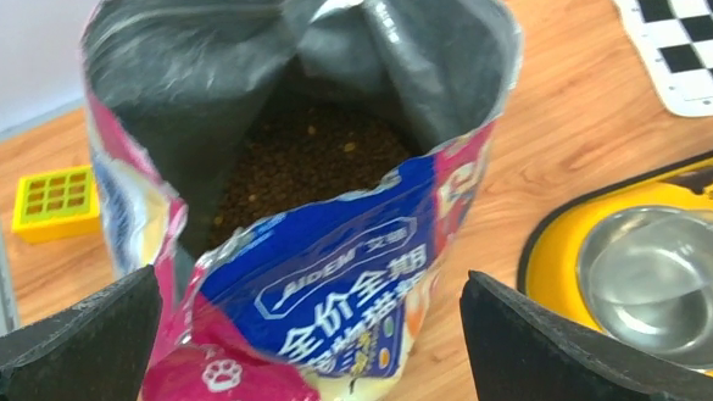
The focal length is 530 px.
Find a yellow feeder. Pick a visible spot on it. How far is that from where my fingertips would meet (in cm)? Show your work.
Where the fingertips would meet: pixel (309, 280), depth ~ 14.9 cm
Yellow feeder: pixel (55, 204), depth ~ 53.5 cm
Ahead = object depth - fingertip depth = 53.5 - 14.9 = 38.6 cm
Right of the fingertips ~ -26.2 cm
Down from the fingertips ~ -3.2 cm
Total distance = sqrt(ahead**2 + right**2 + down**2) = sqrt(38.6**2 + (-26.2)**2 + (-3.2)**2) = 46.8 cm
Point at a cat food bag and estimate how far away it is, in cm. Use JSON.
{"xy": [295, 109], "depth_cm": 46.0}
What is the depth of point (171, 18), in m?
0.25
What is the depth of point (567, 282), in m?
0.43
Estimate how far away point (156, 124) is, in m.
0.29
